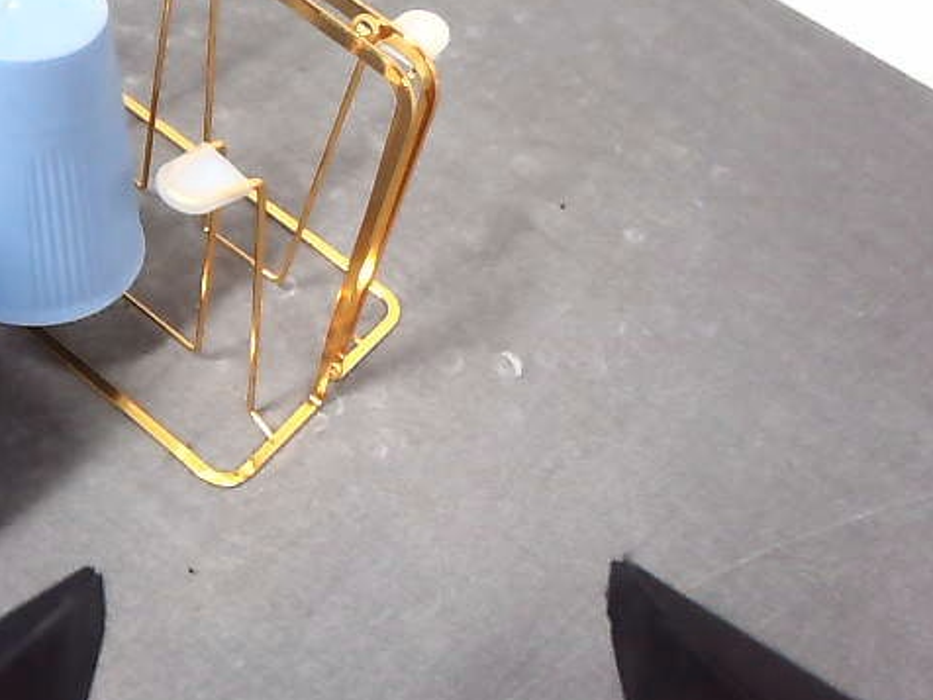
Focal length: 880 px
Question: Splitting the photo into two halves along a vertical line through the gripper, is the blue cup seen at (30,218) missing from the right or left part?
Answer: right

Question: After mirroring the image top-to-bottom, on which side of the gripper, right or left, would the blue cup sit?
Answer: left

